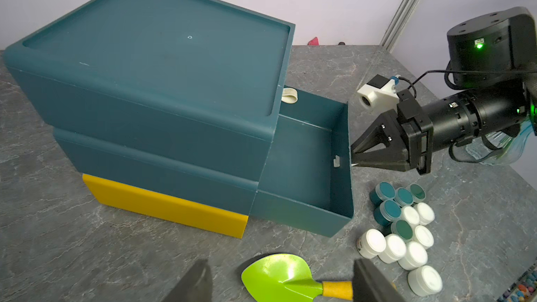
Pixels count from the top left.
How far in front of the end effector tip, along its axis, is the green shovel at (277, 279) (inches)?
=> Close to 5.6 in.
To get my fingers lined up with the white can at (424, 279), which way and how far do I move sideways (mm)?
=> 213 mm right or so.
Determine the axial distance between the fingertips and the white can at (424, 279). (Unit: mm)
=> 157 mm ahead.
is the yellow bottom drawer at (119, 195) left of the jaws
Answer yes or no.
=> yes
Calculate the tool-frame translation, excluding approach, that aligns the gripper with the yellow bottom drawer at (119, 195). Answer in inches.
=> It's 7.6 in left and 3.9 in down in the gripper's frame.
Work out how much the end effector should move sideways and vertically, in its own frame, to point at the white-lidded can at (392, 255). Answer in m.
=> To center the white-lidded can at (392, 255) on the tool axis, the gripper moves 0.173 m right and 0.225 m down.
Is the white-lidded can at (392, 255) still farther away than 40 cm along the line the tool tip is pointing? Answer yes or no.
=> no
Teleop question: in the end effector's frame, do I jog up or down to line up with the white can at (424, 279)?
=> For pointing at the white can at (424, 279), the required vertical shift in the gripper's frame is down.
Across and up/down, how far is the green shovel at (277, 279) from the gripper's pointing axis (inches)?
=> Aligning the claw with the green shovel at (277, 279) in the tool frame takes 0.1 in left and 8.5 in down.
